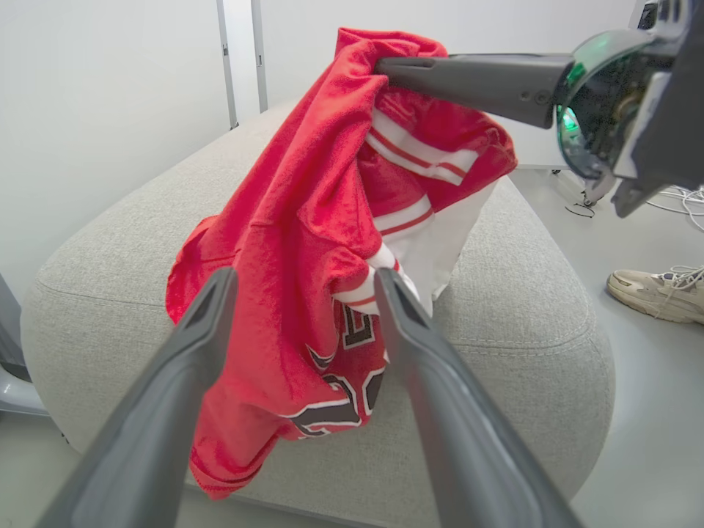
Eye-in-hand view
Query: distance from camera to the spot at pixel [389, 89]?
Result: 0.163 m
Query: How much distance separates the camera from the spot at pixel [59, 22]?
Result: 0.536 m
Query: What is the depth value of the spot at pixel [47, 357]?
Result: 0.303 m
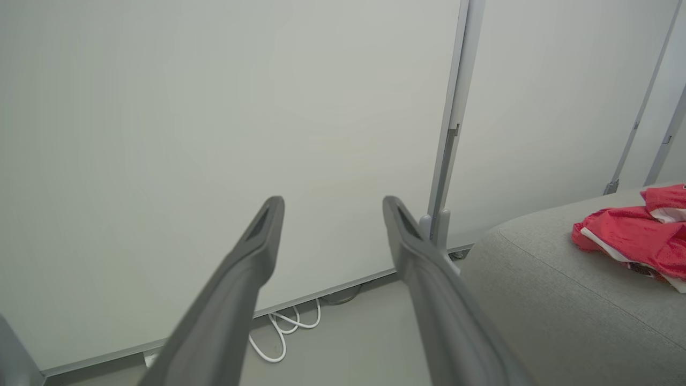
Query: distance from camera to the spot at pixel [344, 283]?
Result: 0.715 m
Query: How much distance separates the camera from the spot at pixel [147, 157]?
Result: 0.430 m
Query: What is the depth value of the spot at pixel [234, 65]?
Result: 0.436 m
